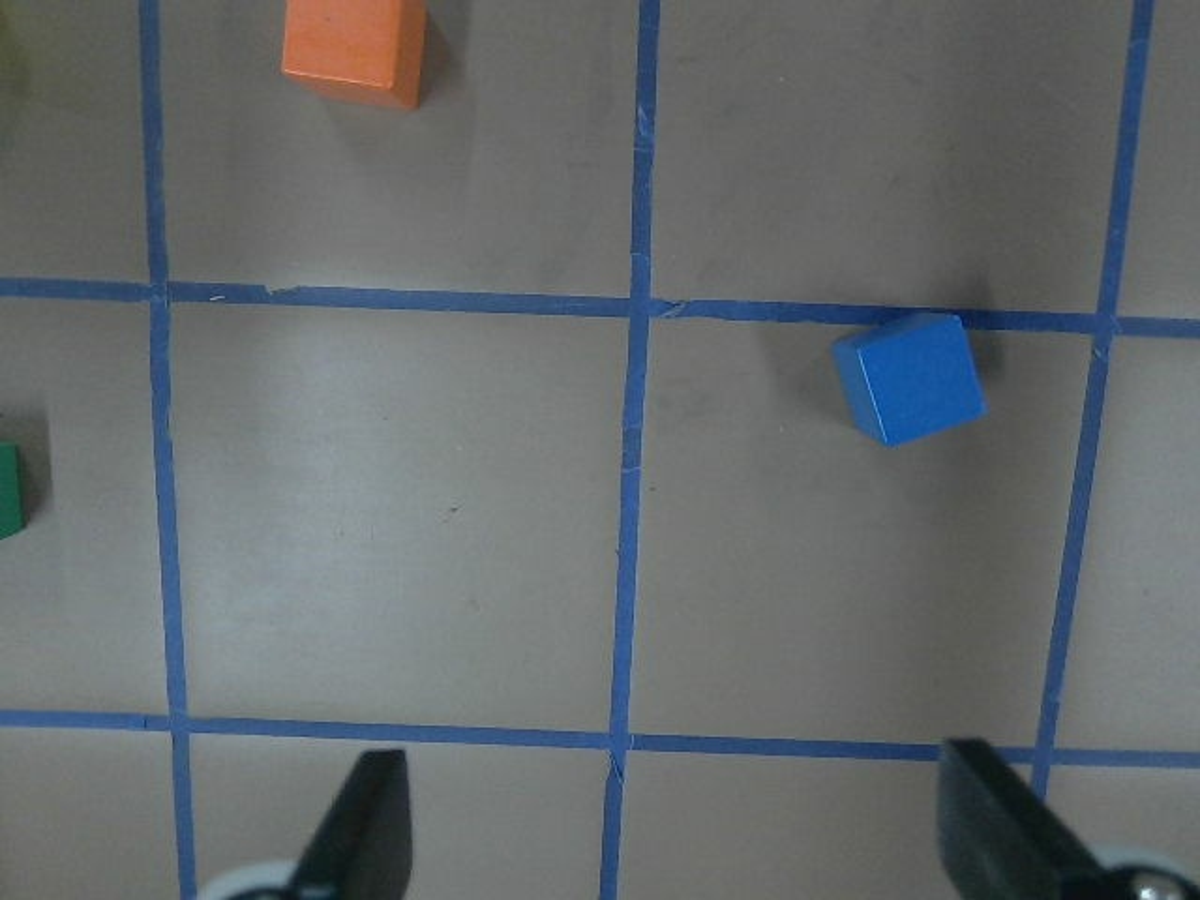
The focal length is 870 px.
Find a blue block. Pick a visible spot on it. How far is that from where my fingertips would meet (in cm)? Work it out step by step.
Where the fingertips would meet: pixel (667, 764), depth ≈ 16.0 cm
Blue block: pixel (910, 383), depth ≈ 39.8 cm
Forward = object depth - fingertip depth = 39.8 - 16.0 = 23.8 cm
Right of the fingertips ≈ 12.8 cm
Down from the fingertips ≈ -8.8 cm
Total distance = √(forward² + right² + down²) = √(23.8² + 12.8² + (-8.8)²) = 28.4 cm
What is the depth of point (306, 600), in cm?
47.1
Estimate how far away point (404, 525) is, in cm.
46.3
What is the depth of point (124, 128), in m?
0.430
